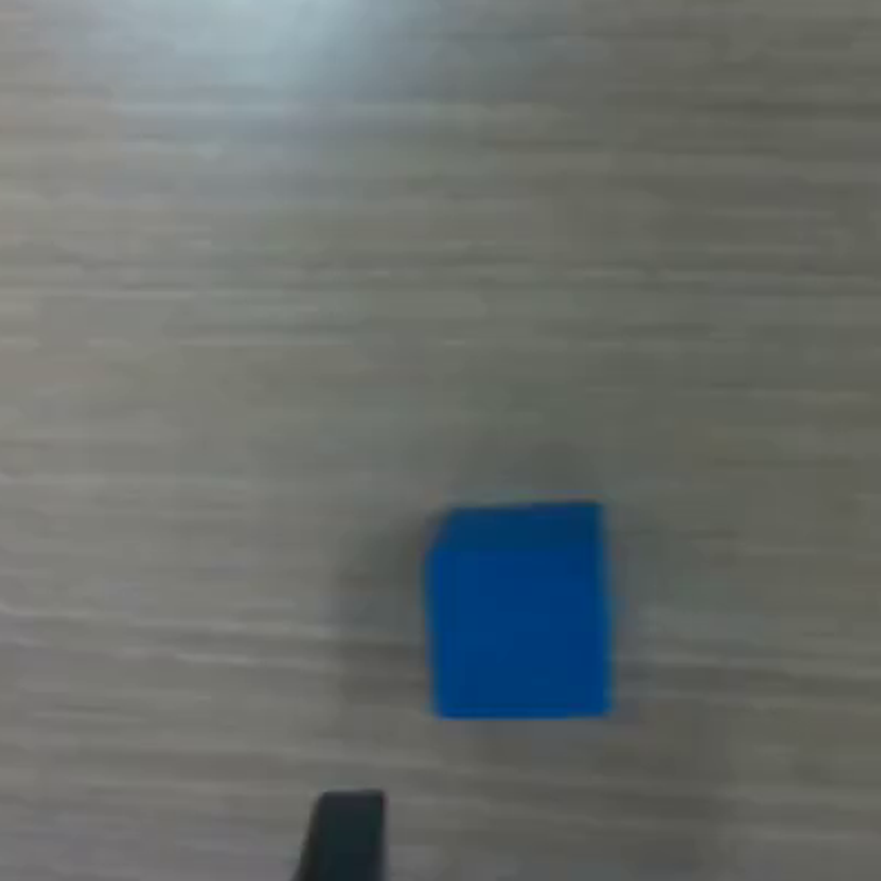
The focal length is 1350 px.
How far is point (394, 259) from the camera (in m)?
0.215
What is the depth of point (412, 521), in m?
0.220
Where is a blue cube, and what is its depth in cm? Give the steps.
Position in the image: (519, 604)
Edge pixels: (513, 508), (523, 717)
Size in pixels = sqrt((523 - 513)^2 + (717 - 508)^2) = 209 px
Physical size: about 3.2 cm
Distance from the camera = focal length * physical size / size in pixels = 1350 * 3.2 / 209 = 20.7 cm
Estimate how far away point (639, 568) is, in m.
0.218
